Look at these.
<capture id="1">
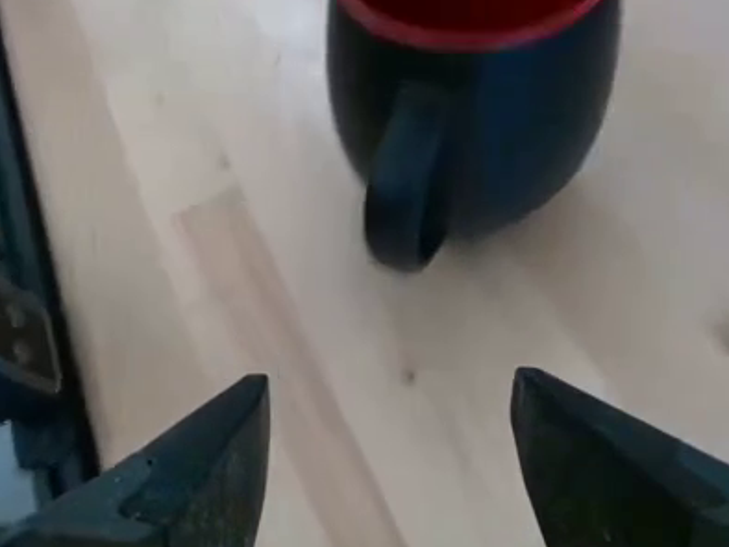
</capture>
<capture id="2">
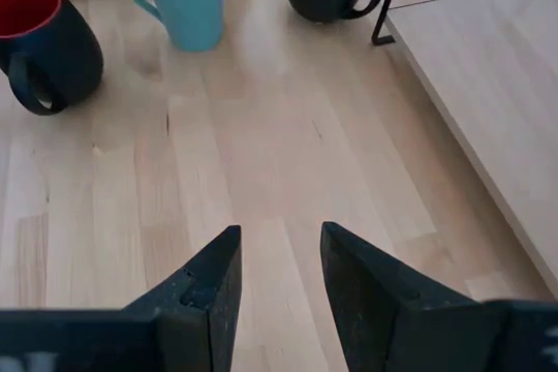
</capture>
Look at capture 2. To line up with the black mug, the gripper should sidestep left.
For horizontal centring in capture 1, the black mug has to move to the left.
